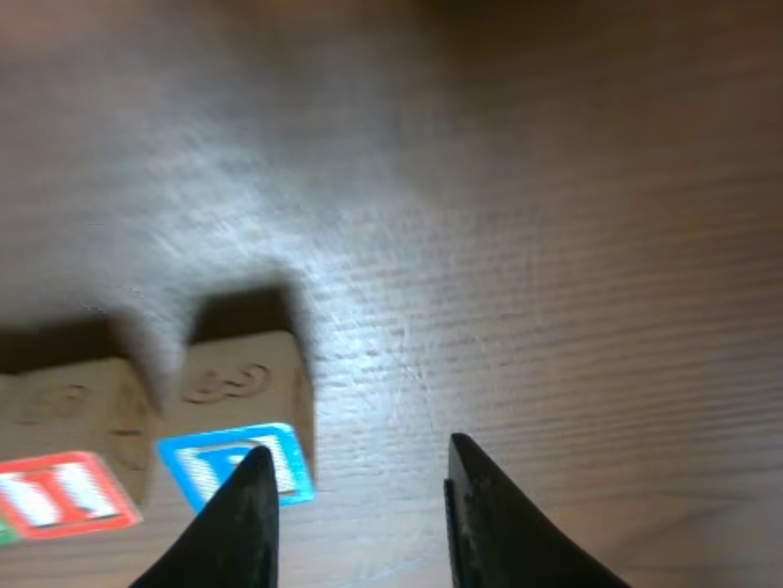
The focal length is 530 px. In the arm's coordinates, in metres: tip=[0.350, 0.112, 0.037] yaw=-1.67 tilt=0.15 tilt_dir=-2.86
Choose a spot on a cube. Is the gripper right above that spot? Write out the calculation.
Cube: at (242, 394)
Where the gripper would land: (337, 328)
Error right in the picture ≈ -0.022 m
Error up in the picture ≈ -0.003 m
Picture right, in the arm's axes = (cos(yaw), sin(yaw)) = (cos(-1.67), sin(-1.67)) = (-0.099, -0.995)
Picture up, in the arm's axes = (-sin(yaw), cos(yaw)) = (0.995, -0.099)
Move = error right × picture right + error up × picture up = -0.022 × (-0.099, -0.995) + (-0.003) × (0.995, -0.099) = (-0.001, 0.022) m
New position = tip + move = (0.350, 0.112) + (-0.001, 0.022) = (0.349, 0.134) m
Distance to move = √((-0.001)² + 0.022²) = 0.022 m
Lined up (within 0.02 m)? 0.022 ≥ 0.02, so no
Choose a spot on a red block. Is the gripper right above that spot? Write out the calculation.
Red block: at (56, 495)
Where the gripper would land: (337, 328)
Error right in the picture ≈ -0.066 m
Error up in the picture ≈ -0.025 m
Picture right, in the arm's axes = (cos(yaw), sin(yaw)) = (cos(-1.67), sin(-1.67)) = (-0.099, -0.995)
Picture up, in the arm's axes = (-sin(yaw), cos(yaw)) = (0.995, -0.099)
Move = error right × picture right + error up × picture up = -0.066 × (-0.099, -0.995) + (-0.025) × (0.995, -0.099) = (-0.018, 0.068) m
New position = tip + move = (0.350, 0.112) + (-0.018, 0.068) = (0.332, 0.180) m
Distance to move = √((-0.018)² + 0.068²) = 0.070 m
Lined up (within 0.02 m)? 0.070 ≥ 0.02, so no
